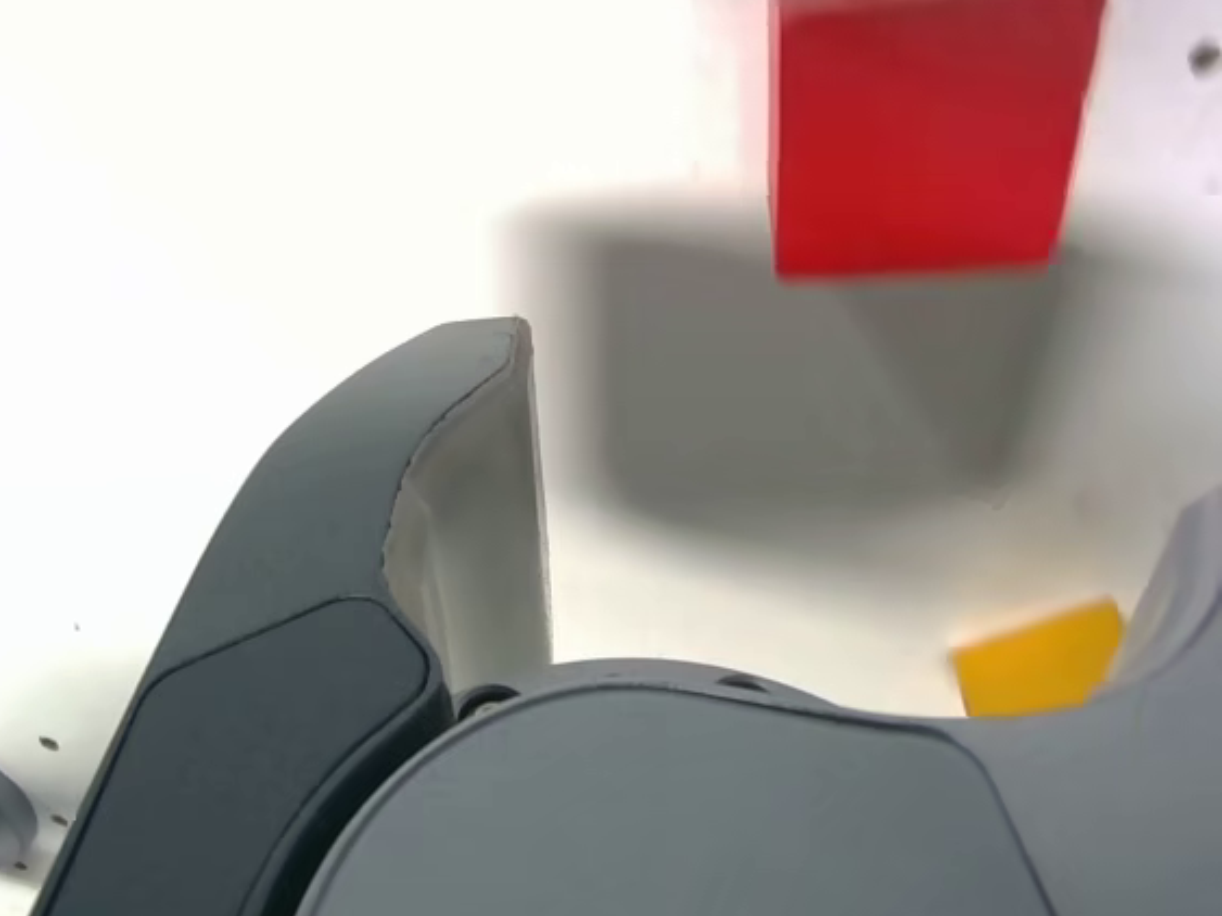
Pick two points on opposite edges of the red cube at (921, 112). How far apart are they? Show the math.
Physical size ≈ 4.0 cm
Edges: (771, 117), (1084, 108)
Size in the image = √((1084 - 771)² + (117 - 108)²) = 313 px
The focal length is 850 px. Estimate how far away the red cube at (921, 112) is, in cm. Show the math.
Distance = focal length × physical size / size in the image = 850 × 4.0 / 313 = 10.9 cm
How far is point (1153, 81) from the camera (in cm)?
14.2
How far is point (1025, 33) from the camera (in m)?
0.108
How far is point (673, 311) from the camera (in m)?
0.184
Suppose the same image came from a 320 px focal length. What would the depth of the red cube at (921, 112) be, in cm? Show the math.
Distance = focal length × physical size / size in the image = 320 × 4.0 / 313 = 4.1 cm
